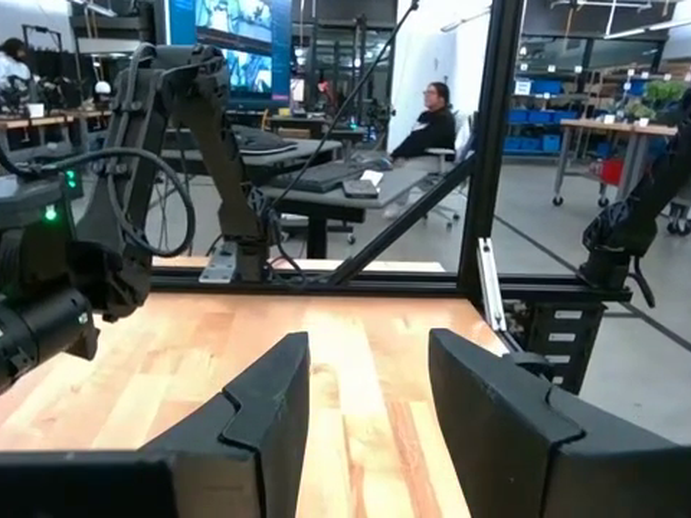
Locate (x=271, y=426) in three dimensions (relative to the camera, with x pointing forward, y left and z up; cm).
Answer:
(6.4, 1.0, -2.3)

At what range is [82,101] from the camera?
4.756 m

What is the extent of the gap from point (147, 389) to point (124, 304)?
163 millimetres

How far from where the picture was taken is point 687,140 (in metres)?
0.612

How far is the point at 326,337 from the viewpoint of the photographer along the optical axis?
2.096ft

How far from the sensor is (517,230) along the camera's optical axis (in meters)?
4.060

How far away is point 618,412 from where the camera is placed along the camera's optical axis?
1.885 m

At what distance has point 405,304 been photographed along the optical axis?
755mm

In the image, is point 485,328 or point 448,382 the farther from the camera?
point 485,328

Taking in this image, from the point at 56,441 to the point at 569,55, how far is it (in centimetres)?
615.3

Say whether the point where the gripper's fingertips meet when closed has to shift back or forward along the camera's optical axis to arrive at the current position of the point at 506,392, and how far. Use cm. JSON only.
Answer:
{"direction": "back", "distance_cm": 3.7}

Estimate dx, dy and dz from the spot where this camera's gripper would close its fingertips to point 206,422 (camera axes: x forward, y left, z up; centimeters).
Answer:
(-4.7, 2.4, -0.2)

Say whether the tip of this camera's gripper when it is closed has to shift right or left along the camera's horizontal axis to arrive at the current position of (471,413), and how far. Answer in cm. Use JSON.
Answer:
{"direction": "right", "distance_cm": 1.7}

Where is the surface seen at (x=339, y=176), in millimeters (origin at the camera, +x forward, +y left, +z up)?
(1347, 20, 238)

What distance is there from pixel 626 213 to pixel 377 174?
0.807 meters

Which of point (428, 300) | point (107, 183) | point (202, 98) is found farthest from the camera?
point (428, 300)

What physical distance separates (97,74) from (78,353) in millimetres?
5419

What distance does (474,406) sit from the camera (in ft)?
0.262

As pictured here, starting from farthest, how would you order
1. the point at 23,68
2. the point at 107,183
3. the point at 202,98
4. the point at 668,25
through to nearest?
the point at 668,25 → the point at 23,68 → the point at 202,98 → the point at 107,183

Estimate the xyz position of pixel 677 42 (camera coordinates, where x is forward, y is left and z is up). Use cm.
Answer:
(504.1, -347.4, 227.1)

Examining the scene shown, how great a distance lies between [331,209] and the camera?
3.936 ft

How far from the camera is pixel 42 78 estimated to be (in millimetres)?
4382

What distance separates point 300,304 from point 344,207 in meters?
0.500

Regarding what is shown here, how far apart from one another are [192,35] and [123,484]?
4.707 feet

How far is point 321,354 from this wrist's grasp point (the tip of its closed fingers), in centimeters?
49.4

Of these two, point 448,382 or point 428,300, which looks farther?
point 428,300

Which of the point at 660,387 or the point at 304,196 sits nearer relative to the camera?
the point at 304,196
